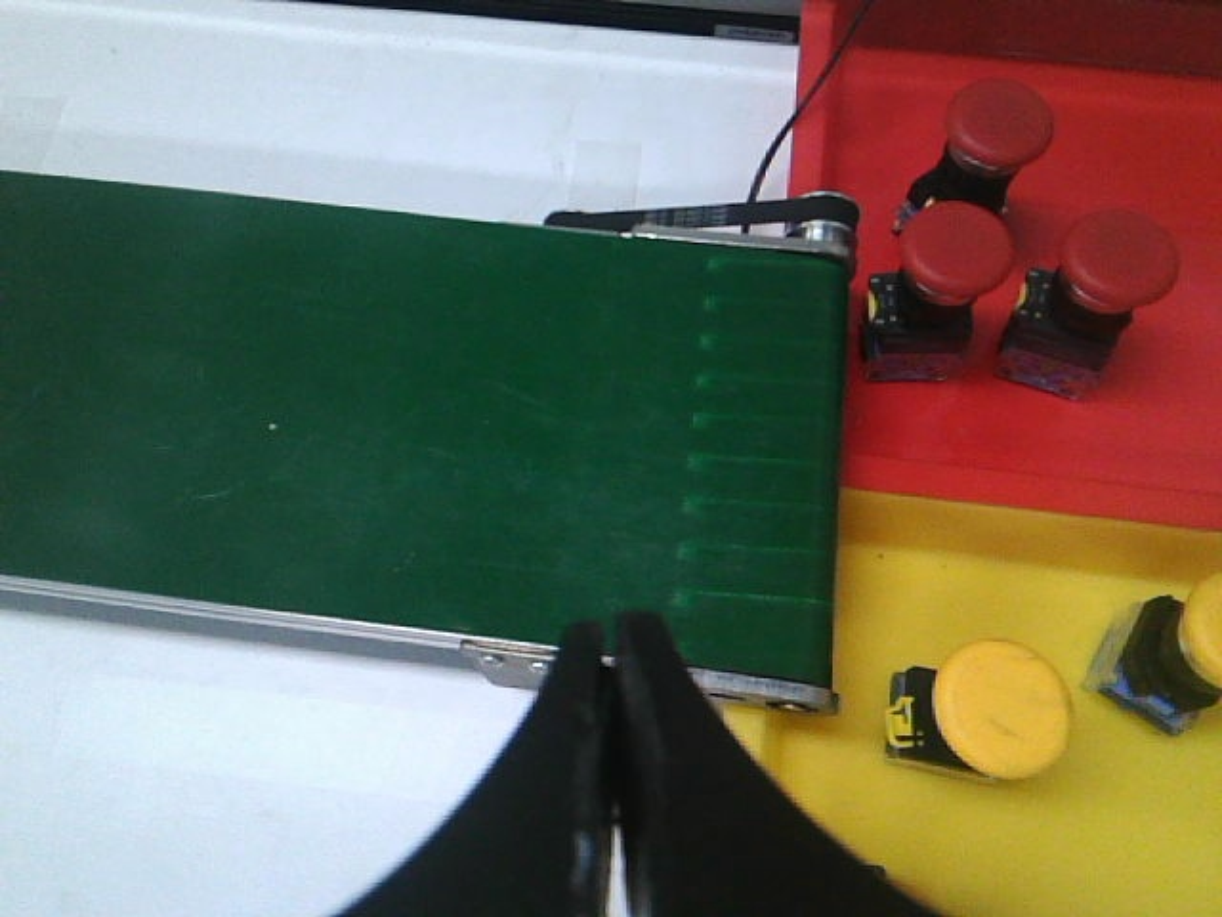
In the real world, how wide is the cap @ [999, 696]?
A. 12.6 centimetres B. 5.5 centimetres C. 3.7 centimetres D. 8.4 centimetres
-> C
The cap @ [999, 696] or the red tray @ [1135, 449]: which one is nearer the camera?
A. the red tray B. the cap
-> B
Give the depth of the yellow tray @ [1114, 835] relative to the camera.
A. 51.8 centimetres B. 19.4 centimetres C. 31.7 centimetres
-> C
In the actual world, the cap @ [999, 696] is how far from the red tray @ [1135, 449]?
A. 8.1 centimetres B. 31.2 centimetres C. 15.9 centimetres D. 4.1 centimetres
-> C
